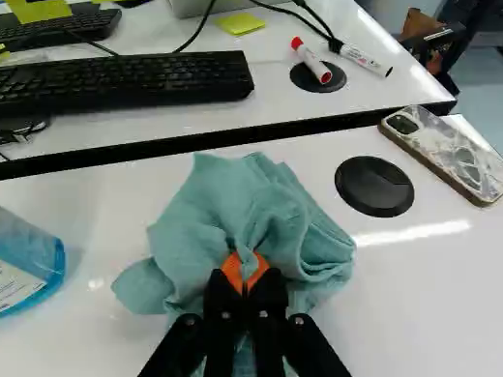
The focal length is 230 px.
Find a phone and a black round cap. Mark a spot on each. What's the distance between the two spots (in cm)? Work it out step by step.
Phone: at (453, 154), depth ≈ 28.2 cm
Black round cap: at (374, 187), depth ≈ 26.9 cm
Gap across the image ≈ 11.5 cm
Depth gap = 28.2 - 26.9 = 1.3 cm
Total distance = √(gap across the image² + depth gap²) = √(11.5² + 1.3²) = 11.6 cm
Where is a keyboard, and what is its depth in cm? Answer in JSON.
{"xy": [99, 83], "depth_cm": 31.5}
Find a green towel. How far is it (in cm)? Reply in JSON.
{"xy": [206, 209], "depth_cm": 16.0}
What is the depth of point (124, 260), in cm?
22.9
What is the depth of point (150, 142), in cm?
30.3
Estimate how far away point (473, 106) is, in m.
1.553
